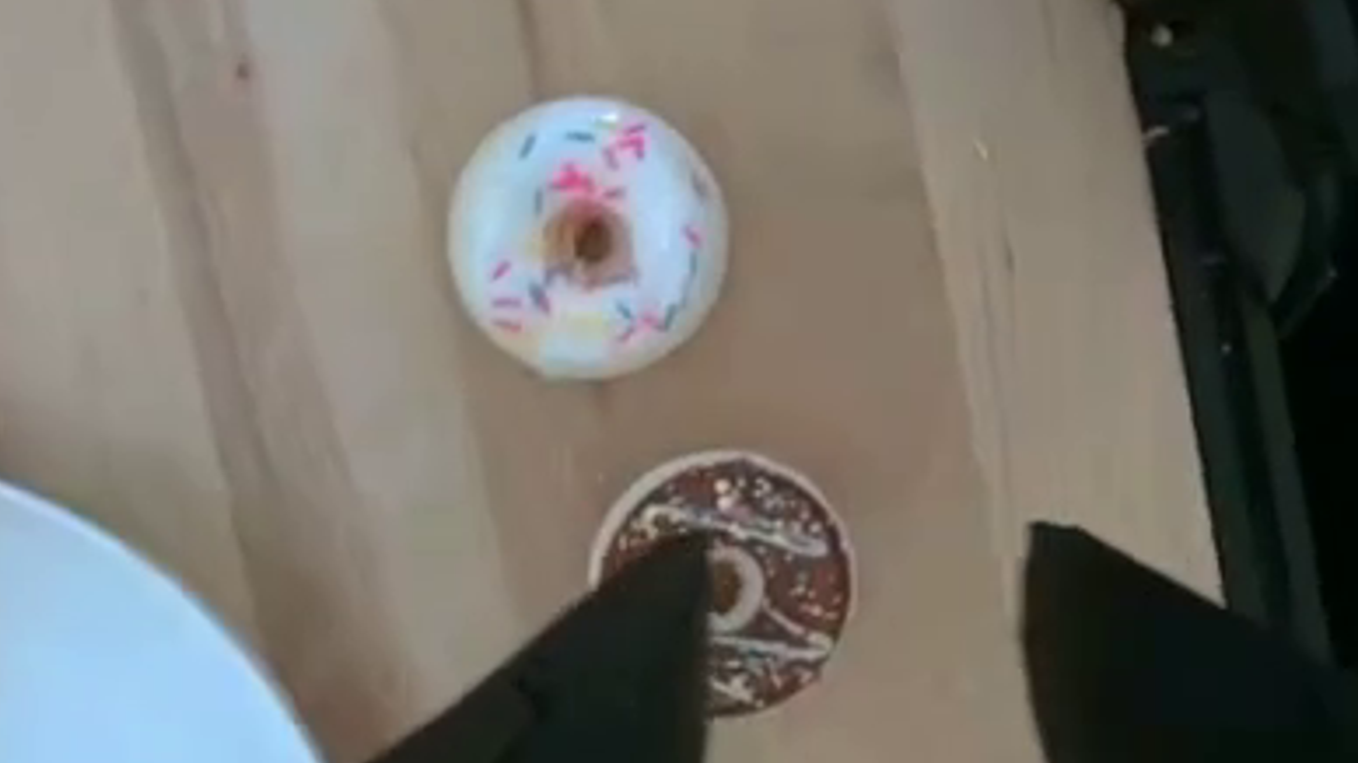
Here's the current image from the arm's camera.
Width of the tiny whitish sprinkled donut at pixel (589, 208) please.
About 4.9 cm
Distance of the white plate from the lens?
About 20.4 cm
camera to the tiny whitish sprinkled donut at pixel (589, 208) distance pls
About 19.7 cm
